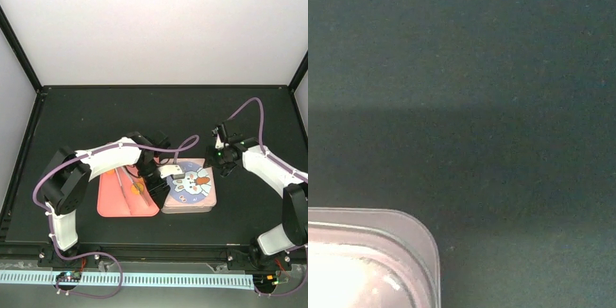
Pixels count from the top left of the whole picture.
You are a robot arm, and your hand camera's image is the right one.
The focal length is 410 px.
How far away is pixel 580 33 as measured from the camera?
161 millimetres

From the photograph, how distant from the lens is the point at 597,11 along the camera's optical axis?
161mm

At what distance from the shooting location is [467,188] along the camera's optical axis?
164mm

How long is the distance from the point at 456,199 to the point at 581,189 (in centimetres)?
4.5

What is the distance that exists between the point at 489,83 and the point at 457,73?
0.01m

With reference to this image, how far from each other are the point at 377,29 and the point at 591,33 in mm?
80

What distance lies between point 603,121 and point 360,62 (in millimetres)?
95

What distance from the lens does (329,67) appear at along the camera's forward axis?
0.551 ft

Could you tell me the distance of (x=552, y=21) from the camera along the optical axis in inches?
6.36

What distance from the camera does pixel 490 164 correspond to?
163mm

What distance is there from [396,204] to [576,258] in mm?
70

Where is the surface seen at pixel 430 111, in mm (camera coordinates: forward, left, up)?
(165, 13, 17)

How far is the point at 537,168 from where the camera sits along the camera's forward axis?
6.37 inches

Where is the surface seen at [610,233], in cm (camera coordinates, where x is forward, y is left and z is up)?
(16.0, -5.1, -2.9)

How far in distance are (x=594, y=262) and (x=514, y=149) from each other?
5.0 cm

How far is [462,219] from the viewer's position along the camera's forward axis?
0.537 ft

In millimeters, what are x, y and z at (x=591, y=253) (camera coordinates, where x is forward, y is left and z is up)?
(160, -46, -36)

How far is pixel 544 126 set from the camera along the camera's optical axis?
16.2 cm
